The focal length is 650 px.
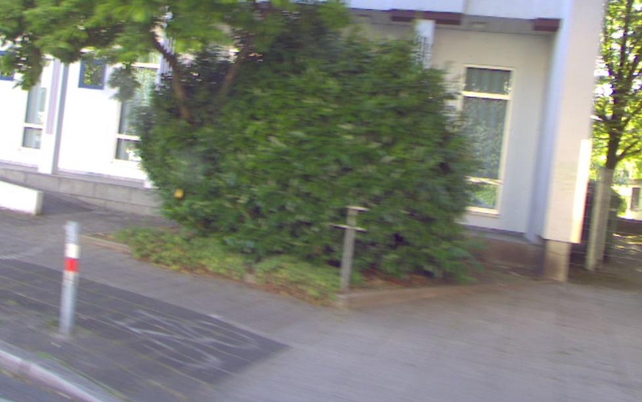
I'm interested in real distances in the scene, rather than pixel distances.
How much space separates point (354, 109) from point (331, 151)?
22.9 inches

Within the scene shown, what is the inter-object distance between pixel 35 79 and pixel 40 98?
6612 millimetres

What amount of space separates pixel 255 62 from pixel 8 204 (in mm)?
5574

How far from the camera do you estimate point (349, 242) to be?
7268 millimetres

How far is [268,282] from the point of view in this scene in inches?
291

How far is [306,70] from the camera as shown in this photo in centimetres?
756

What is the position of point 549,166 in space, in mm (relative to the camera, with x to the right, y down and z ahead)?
(3631, -547, 10662)

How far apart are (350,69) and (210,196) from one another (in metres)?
2.21

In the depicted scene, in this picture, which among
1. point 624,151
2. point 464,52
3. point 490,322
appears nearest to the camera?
point 490,322

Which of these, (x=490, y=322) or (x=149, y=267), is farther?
(x=149, y=267)

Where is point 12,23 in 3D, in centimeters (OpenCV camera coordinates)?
(-349, -193, 700)

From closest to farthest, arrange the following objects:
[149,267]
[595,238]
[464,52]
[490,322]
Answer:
[490,322]
[149,267]
[595,238]
[464,52]

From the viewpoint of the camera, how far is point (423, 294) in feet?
26.0

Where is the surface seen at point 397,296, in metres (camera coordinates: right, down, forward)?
(0.87, 1.06, 7.64)

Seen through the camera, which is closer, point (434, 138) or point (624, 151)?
point (434, 138)

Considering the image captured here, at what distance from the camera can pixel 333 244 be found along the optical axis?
24.4 feet

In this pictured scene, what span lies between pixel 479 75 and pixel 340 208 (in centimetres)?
672

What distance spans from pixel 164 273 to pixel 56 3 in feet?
10.5

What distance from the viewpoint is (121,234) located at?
356 inches

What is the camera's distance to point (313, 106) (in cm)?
725

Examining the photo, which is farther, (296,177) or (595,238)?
(595,238)

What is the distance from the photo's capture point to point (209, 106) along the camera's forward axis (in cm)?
870

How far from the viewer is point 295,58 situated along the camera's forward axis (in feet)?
24.8
